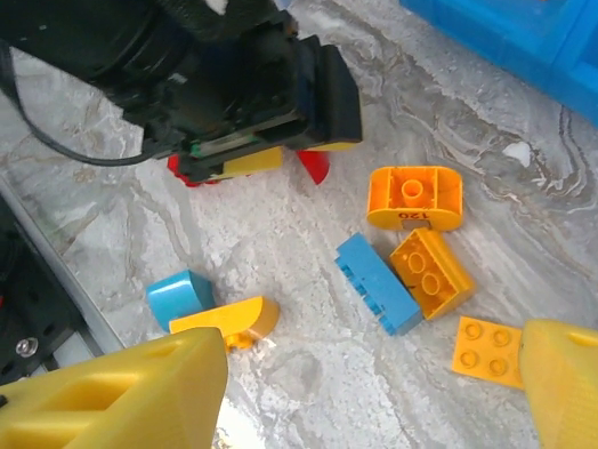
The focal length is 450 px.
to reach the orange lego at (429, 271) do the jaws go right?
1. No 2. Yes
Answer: 2
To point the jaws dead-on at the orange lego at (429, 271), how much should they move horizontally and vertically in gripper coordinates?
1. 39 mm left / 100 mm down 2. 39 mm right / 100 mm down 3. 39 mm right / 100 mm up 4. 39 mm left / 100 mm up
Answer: 2
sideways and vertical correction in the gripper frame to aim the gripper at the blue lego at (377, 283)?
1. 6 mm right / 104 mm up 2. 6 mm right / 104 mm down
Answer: 2
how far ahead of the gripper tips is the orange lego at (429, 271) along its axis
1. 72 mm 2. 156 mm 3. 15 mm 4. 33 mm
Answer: 2
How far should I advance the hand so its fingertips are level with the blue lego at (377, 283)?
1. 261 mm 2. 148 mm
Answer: 2
